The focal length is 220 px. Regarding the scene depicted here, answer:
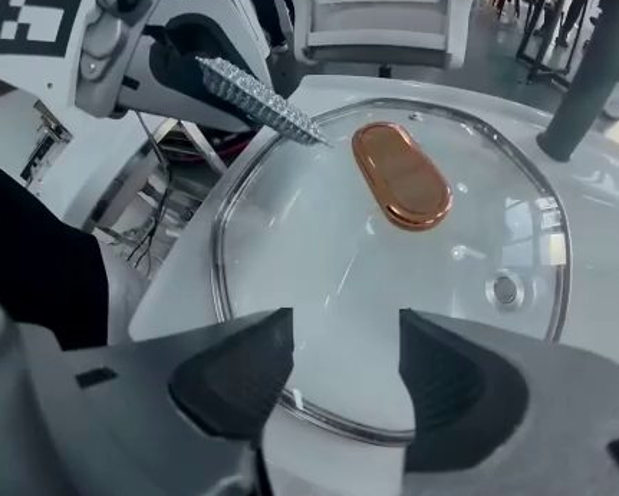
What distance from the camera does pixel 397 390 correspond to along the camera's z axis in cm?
13.6

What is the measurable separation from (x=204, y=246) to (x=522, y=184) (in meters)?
0.31

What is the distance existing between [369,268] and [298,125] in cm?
11.8

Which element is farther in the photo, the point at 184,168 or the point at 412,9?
the point at 184,168

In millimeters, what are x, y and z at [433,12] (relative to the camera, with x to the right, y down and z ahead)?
(282, -565, 268)

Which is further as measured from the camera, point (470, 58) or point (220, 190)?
point (470, 58)

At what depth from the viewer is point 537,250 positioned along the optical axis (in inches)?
4.77

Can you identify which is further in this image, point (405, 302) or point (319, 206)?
point (319, 206)

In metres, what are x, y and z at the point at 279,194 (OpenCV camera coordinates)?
(-0.031, -0.052, 0.210)

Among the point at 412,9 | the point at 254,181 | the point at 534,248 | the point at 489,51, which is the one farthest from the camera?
the point at 489,51

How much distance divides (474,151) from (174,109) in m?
0.27

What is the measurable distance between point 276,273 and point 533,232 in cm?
22.6

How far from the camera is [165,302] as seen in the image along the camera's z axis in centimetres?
19.6

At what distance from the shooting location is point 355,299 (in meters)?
0.17

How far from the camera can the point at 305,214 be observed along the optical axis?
0.20 m

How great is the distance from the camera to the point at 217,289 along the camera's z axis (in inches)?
7.01

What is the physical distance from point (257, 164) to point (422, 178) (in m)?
0.18

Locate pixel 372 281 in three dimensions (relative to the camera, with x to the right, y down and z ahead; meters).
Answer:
(0.049, 0.027, 0.165)

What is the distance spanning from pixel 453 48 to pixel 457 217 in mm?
527

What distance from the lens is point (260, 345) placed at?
0.08 meters

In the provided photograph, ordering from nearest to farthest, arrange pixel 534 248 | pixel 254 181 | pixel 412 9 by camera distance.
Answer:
pixel 534 248
pixel 254 181
pixel 412 9

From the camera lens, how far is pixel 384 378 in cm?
14.1

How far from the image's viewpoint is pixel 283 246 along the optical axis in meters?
0.19
